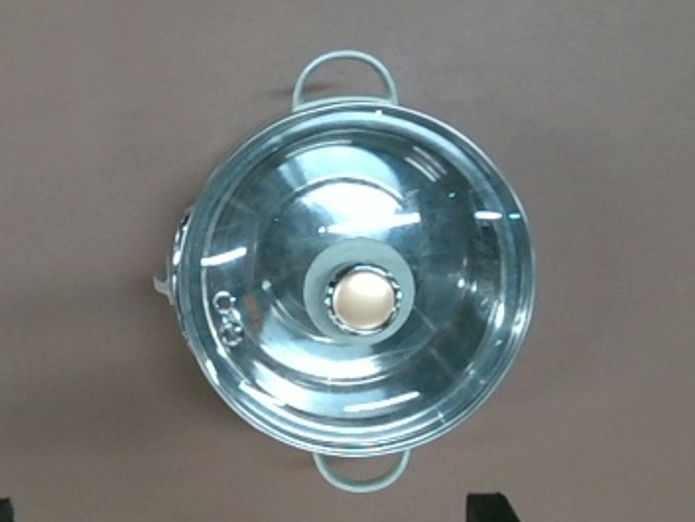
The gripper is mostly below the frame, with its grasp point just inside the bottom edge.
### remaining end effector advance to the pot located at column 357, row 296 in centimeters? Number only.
30.1

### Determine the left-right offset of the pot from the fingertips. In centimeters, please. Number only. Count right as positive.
5.3

